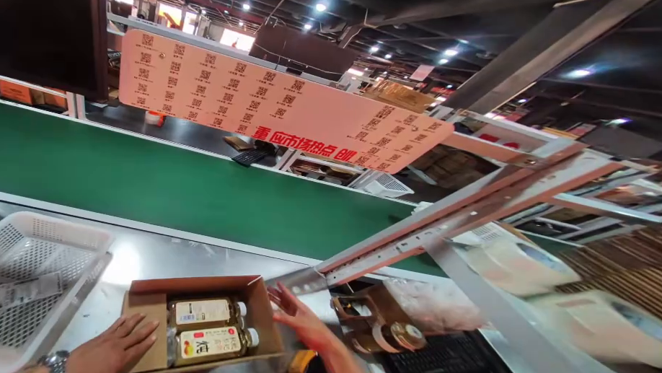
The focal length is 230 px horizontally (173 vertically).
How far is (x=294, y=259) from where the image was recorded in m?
1.04

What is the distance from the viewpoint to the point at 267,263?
93.5 cm

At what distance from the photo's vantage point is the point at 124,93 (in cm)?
29.1

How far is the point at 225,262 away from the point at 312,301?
36.6 cm

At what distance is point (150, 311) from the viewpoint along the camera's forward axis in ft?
1.25

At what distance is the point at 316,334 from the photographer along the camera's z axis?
49.8cm

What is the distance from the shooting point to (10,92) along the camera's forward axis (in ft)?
2.33

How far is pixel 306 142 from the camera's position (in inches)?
19.48

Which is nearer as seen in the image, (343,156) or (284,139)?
(284,139)

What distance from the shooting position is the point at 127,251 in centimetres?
56.5

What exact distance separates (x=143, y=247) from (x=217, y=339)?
1.425 feet

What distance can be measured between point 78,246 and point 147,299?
0.44m

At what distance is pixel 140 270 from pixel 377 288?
95.4 centimetres

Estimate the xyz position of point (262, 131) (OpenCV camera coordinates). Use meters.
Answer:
(-0.121, -0.144, 0.444)

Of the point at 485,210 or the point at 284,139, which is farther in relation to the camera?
the point at 485,210

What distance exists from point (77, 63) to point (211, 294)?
0.71 metres

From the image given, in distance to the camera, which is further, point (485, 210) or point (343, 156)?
point (485, 210)

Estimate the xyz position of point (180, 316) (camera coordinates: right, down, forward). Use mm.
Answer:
(-297, 379, 420)

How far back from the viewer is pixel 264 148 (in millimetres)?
1920

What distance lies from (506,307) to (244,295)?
0.52 m

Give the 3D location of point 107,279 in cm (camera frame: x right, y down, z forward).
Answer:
(-64.4, 40.1, 50.2)
